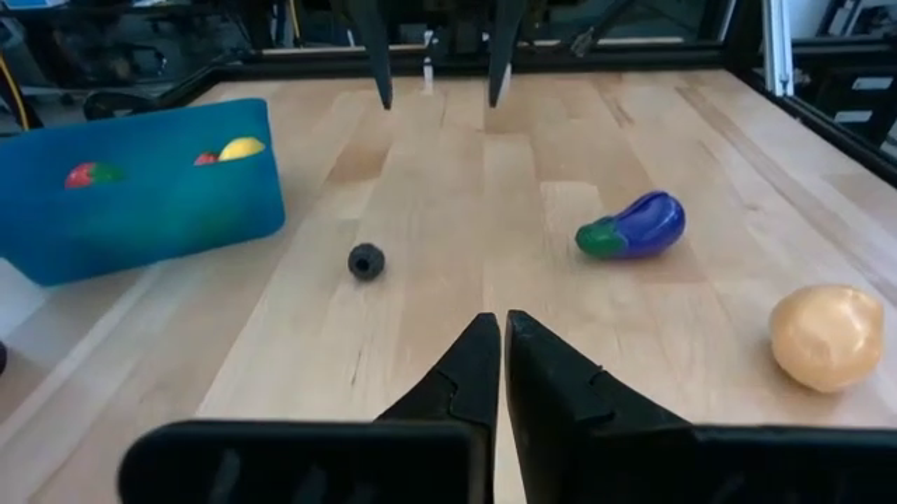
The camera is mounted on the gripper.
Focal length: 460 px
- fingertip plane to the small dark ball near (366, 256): 16.9 centimeters
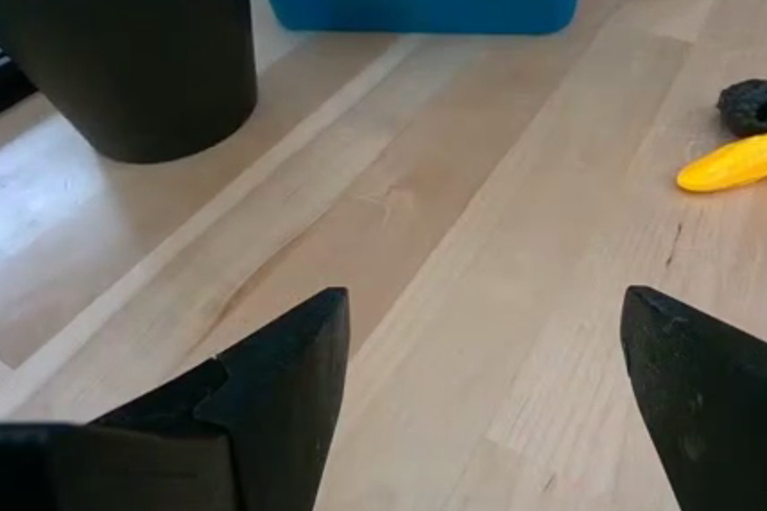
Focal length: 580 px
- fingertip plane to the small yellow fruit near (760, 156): 11.3 centimeters
